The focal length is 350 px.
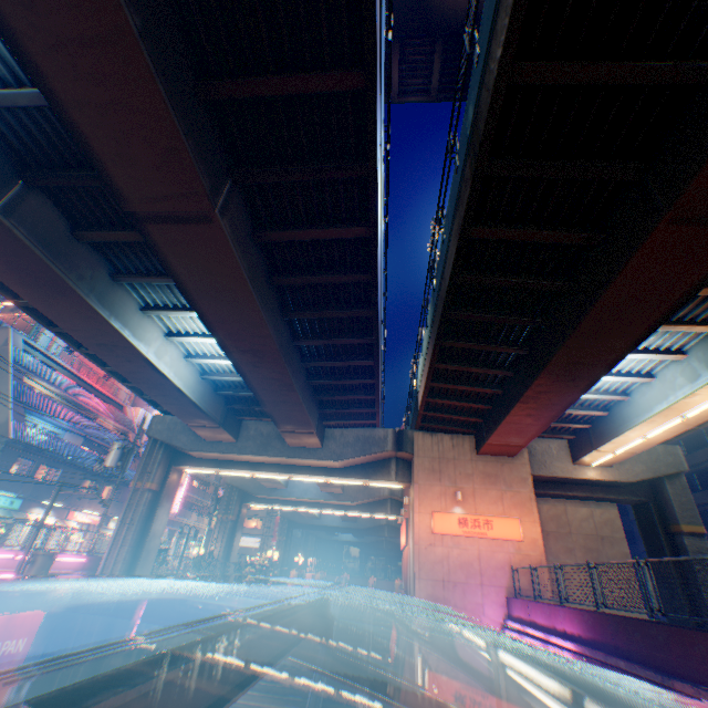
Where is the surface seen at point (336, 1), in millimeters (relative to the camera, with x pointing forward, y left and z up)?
(6039, 293, 6011)

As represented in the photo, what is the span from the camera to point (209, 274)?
30.9 ft

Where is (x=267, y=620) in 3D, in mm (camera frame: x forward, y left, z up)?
(2947, 723, -2215)

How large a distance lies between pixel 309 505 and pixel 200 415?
19.7 meters

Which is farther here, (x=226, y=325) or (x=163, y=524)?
(x=163, y=524)

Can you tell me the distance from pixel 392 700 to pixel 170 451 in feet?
74.4

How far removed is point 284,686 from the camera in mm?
15570

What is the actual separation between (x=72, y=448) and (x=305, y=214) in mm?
33488

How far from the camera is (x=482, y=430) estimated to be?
1912 centimetres

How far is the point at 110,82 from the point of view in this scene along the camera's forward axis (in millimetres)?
5719

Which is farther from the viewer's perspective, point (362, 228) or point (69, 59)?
point (362, 228)

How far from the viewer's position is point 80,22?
5.10m

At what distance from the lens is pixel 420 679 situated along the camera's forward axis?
1455cm

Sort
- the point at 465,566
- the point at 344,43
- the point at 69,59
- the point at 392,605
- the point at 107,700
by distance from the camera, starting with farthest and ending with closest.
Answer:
the point at 392,605 → the point at 465,566 → the point at 344,43 → the point at 69,59 → the point at 107,700

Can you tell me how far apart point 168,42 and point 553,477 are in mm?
23682

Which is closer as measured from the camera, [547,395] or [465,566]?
[547,395]

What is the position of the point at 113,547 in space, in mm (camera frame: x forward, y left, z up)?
(20031, 13615, -10923)

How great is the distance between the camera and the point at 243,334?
11758 millimetres

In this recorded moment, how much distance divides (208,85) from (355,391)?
14.1 metres

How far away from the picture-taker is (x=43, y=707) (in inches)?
39.6

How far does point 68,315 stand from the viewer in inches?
461

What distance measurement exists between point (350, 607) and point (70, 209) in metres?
11.9

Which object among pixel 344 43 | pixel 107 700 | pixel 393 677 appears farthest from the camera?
pixel 344 43
